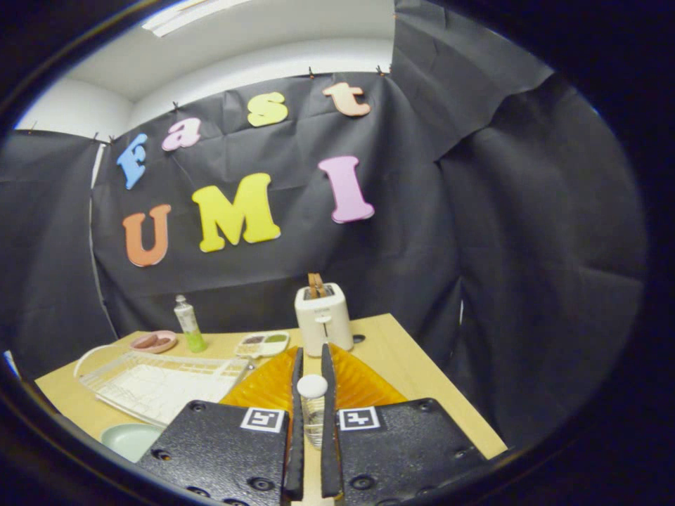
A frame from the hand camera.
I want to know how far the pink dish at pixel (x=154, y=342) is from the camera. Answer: 21.3 inches
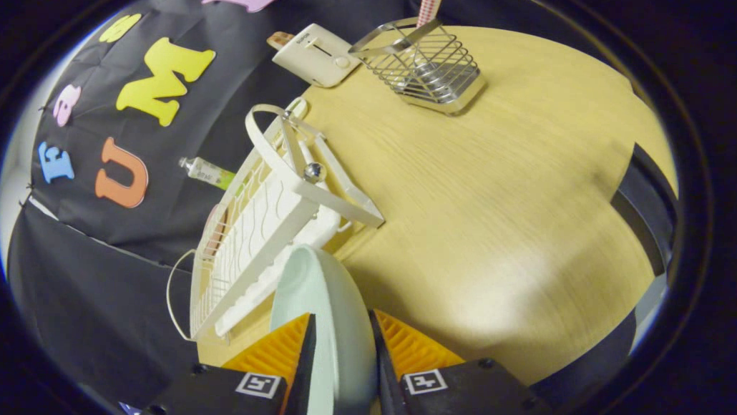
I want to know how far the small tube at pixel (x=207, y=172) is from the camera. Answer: 18.1 inches
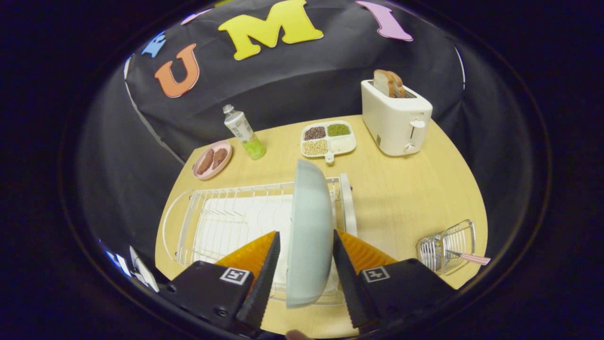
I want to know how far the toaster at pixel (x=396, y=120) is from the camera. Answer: 10.3 inches
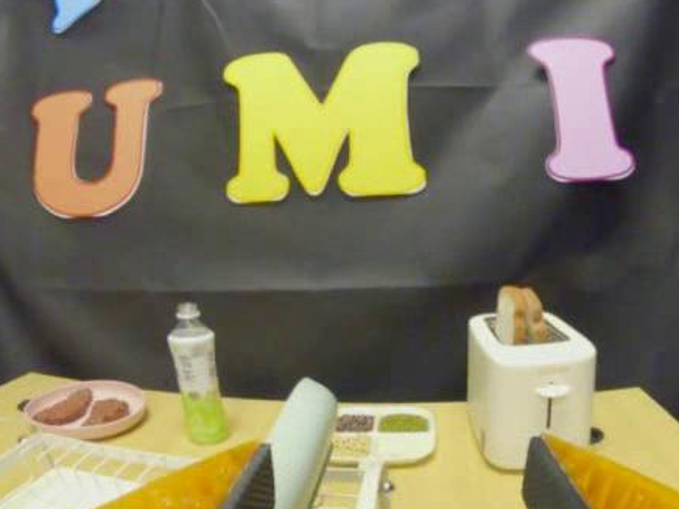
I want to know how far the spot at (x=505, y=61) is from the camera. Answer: 28.2 inches
